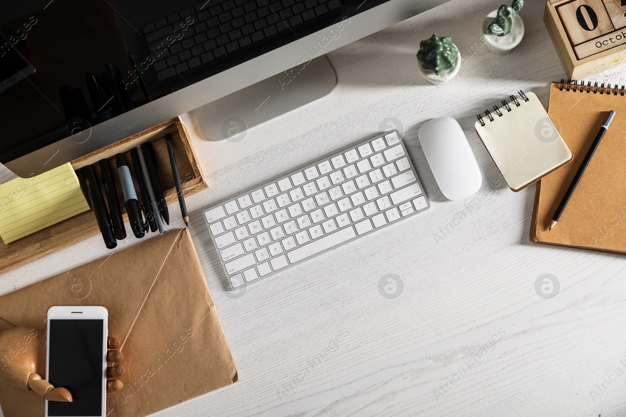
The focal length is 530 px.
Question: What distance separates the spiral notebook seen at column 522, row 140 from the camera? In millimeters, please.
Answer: It's about 683 millimeters away.

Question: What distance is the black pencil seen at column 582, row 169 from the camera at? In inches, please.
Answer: Maybe 26.9 inches.

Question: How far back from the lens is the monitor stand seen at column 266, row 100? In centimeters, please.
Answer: Approximately 74.1 centimeters.

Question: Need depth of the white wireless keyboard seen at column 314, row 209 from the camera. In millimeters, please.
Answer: Looks like 713 millimeters.

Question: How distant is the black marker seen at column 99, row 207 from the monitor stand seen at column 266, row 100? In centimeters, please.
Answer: They're about 26.5 centimeters apart.

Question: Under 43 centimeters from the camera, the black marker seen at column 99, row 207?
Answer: no

